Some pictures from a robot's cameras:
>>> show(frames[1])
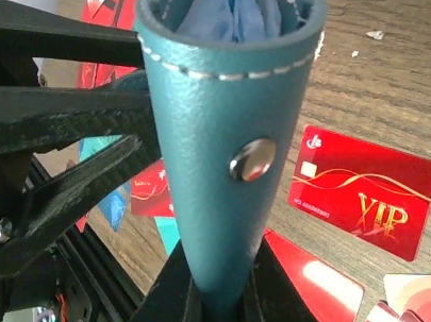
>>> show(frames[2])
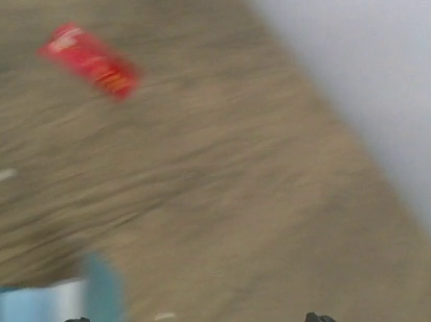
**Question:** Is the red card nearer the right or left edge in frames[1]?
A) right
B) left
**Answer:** A

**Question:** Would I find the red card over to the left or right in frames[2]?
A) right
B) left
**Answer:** B

